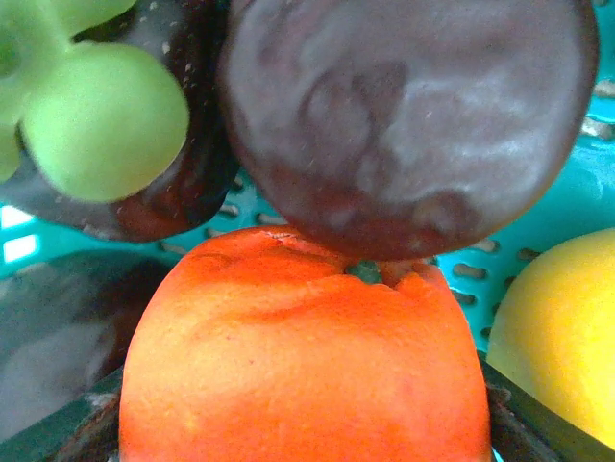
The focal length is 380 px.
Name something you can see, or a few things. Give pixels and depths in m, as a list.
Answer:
- purple fruit [413,125]: 0.052 m
- orange [307,357]: 0.056 m

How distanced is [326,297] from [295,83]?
1.32 inches

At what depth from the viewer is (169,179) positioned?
6.4 centimetres

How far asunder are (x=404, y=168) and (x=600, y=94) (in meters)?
0.072

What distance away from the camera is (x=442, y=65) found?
0.162 feet

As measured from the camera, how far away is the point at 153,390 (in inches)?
2.33

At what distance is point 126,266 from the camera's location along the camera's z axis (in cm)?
9.9

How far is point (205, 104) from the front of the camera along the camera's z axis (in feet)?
0.204

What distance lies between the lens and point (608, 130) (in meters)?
0.093

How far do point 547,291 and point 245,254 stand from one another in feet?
0.213

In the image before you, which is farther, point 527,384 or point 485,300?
point 485,300

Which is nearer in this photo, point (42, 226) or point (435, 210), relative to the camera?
point (435, 210)

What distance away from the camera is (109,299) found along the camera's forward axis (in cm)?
8.9

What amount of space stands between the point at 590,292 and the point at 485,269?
3.6 cm

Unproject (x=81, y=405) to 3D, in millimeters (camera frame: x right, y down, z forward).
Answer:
(-36, 28, 60)

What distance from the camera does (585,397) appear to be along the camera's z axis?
0.225 ft

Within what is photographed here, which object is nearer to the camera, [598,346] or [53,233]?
[598,346]

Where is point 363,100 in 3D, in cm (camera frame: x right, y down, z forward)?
(0.8, -1.8, 5.2)
